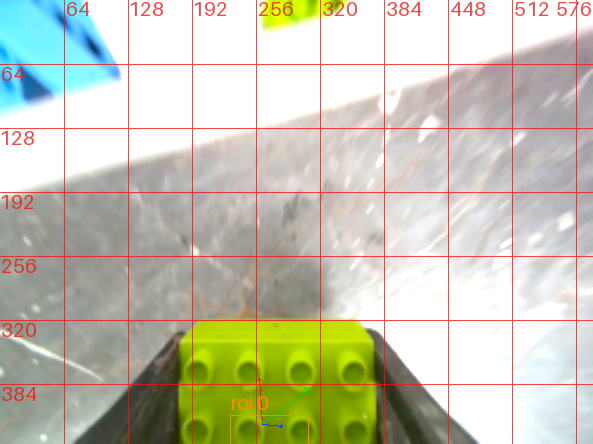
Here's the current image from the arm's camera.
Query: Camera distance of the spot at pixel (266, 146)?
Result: around 13.3 cm
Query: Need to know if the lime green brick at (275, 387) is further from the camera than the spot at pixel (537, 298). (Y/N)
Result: N
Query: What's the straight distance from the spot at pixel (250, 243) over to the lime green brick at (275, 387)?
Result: around 6.6 cm
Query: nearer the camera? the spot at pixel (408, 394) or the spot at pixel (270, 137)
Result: the spot at pixel (408, 394)
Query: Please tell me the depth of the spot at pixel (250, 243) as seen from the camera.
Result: around 13.0 cm
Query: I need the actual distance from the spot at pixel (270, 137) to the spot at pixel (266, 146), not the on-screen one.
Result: around 0.5 cm
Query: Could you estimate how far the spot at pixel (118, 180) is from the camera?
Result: around 13.0 cm
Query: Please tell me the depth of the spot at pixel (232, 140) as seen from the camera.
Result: around 13.3 cm
